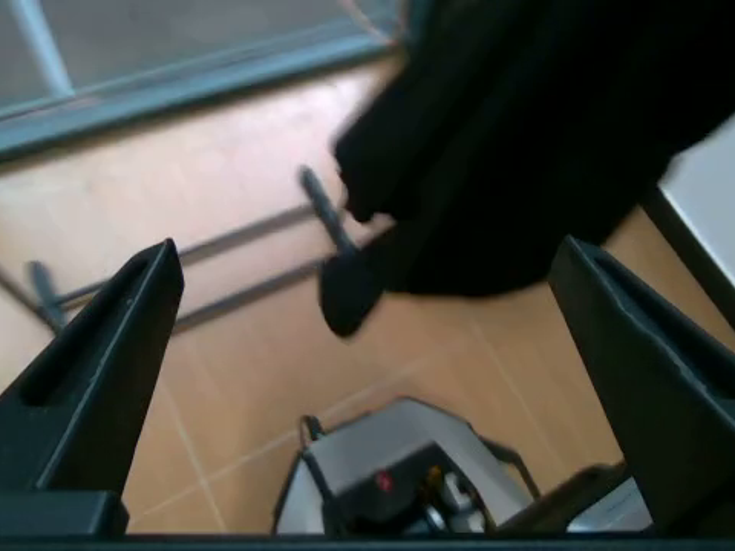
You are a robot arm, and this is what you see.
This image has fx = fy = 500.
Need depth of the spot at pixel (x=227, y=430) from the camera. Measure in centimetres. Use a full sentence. From where the picture was taken, the spot at pixel (x=227, y=430) is about 113 cm away.
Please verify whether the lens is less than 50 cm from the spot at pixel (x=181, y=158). No
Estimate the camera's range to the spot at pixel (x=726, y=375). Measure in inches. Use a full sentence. Seen from the camera, the spot at pixel (x=726, y=375) lies at a depth of 6 in.
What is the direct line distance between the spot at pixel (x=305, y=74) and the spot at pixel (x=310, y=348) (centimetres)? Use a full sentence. The Euclidean distance from the spot at pixel (x=305, y=74) to the spot at pixel (x=310, y=348) measures 78 cm.
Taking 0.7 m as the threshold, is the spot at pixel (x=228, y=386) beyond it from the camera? Yes
